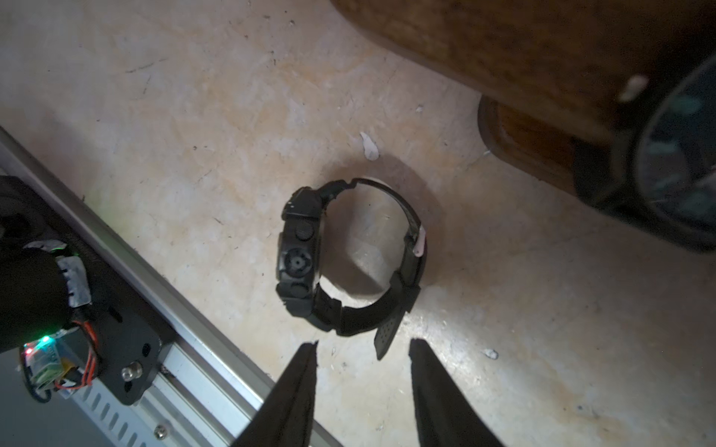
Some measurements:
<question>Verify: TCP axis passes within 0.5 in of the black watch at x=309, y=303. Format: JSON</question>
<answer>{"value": false}</answer>
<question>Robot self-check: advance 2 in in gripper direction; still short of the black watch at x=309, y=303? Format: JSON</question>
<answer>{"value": false}</answer>
